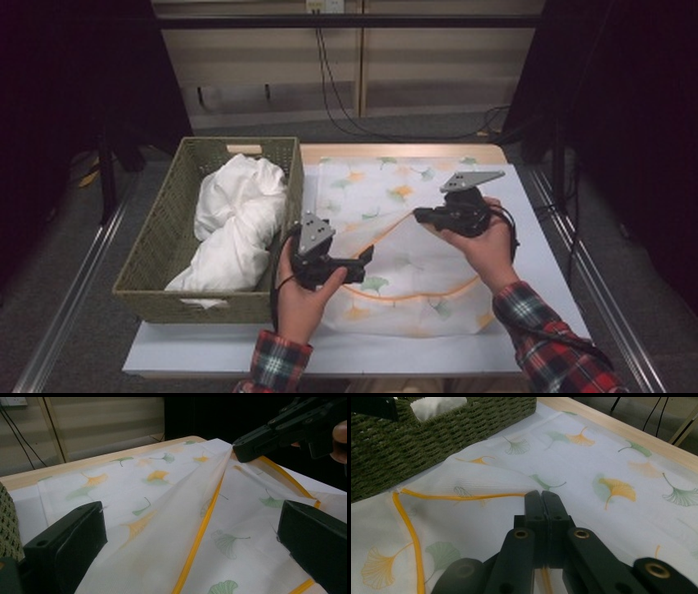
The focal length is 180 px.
Ranking the cloth at (143, 491) and the surface at (128, 570) by depth, the farther comes out as the cloth at (143, 491).
Checking the surface at (164, 445) against the surface at (304, 521), the one with less depth is the surface at (304, 521).
Comparing how far the surface at (66, 478) and the surface at (266, 445) are from the camera, the nearer is the surface at (266, 445).
Between the surface at (333, 510) and the surface at (323, 428), the one more in the foreground is the surface at (323, 428).
Between the cloth at (143, 491) and the surface at (333, 510), the distance is thirty-four centimetres.
The surface at (323, 428) lies at a distance from the surface at (128, 570) of about twenty-four centimetres.
